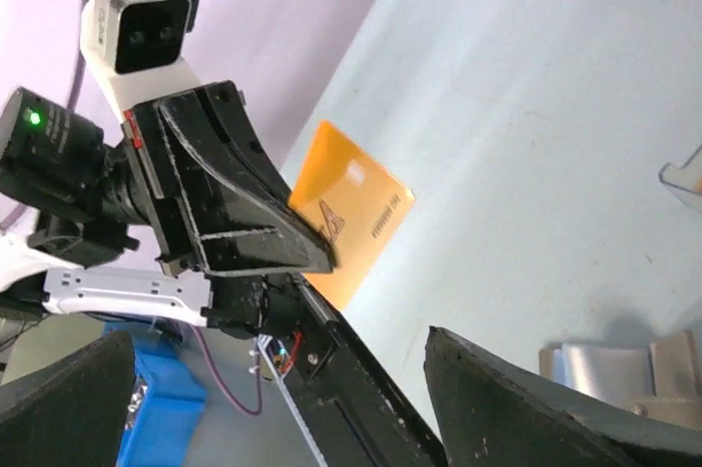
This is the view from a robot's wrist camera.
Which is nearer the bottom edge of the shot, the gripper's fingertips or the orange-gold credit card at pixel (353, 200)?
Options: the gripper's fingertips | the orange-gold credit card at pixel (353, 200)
the gripper's fingertips
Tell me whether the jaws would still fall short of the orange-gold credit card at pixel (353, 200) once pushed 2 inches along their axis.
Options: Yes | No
Yes
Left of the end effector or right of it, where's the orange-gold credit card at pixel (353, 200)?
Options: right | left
right
